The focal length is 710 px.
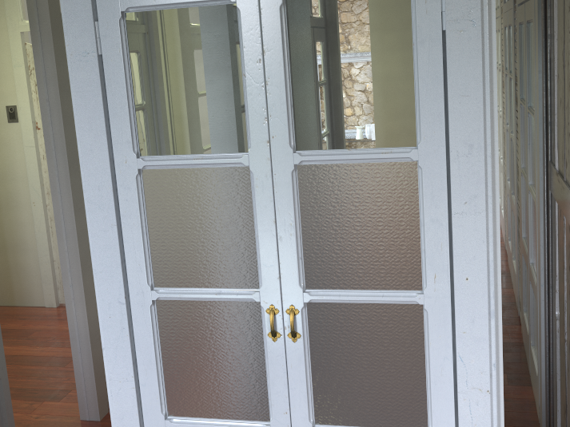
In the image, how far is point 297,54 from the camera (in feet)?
6.64

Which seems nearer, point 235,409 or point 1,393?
point 235,409

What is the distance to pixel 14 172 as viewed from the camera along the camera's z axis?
5603 mm

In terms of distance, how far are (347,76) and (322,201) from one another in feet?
1.24

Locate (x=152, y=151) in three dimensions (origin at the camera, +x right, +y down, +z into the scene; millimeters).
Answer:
(-413, -195, 2207)

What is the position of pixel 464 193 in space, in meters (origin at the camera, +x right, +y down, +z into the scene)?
(0.51, -0.06, 1.98)

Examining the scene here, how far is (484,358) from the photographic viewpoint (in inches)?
81.9

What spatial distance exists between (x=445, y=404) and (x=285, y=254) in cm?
66

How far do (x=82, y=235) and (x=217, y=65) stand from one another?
1956mm

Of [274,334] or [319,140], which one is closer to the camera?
[319,140]

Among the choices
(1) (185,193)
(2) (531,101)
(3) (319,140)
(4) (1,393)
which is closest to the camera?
(3) (319,140)

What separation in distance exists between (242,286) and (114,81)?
2.46 ft

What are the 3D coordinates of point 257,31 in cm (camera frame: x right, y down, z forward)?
(-8, -53, 202)

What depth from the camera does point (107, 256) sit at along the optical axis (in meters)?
2.30

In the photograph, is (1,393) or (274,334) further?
(1,393)

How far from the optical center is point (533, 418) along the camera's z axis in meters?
3.61

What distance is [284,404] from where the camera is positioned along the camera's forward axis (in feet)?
7.50

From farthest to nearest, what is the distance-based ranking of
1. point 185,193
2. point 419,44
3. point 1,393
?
1. point 1,393
2. point 185,193
3. point 419,44

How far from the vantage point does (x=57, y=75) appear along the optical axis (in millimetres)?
3522

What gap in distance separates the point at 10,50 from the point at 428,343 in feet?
14.4

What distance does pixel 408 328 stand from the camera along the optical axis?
214 centimetres

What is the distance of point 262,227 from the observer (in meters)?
2.16

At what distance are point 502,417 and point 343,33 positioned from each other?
1.23 meters
